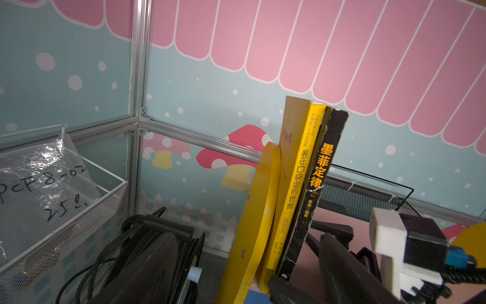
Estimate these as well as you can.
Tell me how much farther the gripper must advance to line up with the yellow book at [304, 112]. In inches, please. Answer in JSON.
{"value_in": 3.4}
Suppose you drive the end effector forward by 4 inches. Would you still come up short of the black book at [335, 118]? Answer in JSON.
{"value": false}
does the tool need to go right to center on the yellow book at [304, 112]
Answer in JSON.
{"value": true}
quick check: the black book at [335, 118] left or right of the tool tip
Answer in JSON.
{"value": "right"}
